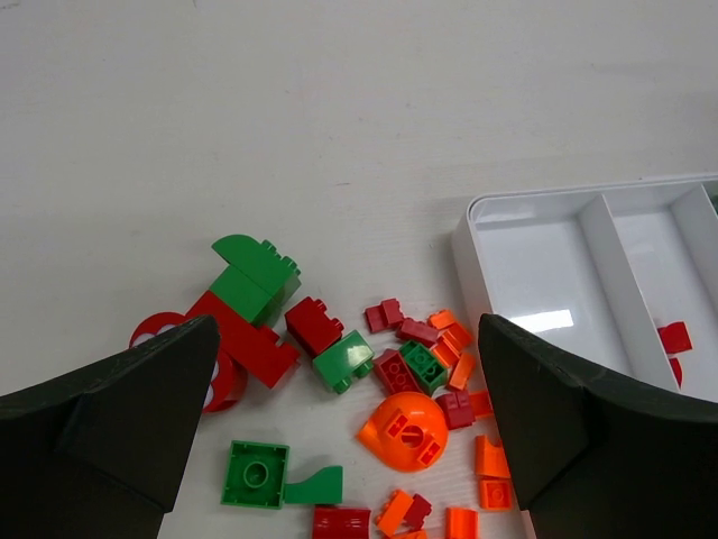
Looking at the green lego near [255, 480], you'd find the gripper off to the right in this shot.
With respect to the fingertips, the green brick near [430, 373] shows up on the right side of the frame.
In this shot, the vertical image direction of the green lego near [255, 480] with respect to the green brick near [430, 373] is down.
